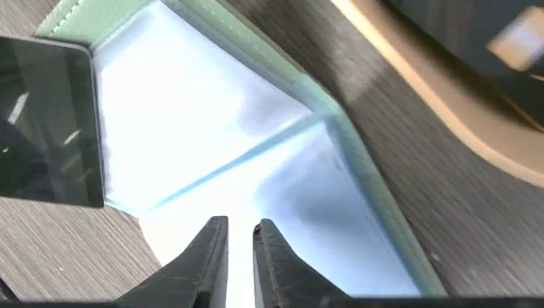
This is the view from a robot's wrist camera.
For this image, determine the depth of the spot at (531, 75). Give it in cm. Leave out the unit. 9.8
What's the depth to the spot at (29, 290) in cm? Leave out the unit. 26.2
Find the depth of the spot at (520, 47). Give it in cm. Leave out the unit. 9.5
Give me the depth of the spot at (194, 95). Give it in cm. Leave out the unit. 13.5
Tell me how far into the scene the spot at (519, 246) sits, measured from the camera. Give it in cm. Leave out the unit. 13.9
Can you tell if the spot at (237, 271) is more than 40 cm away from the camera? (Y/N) N.
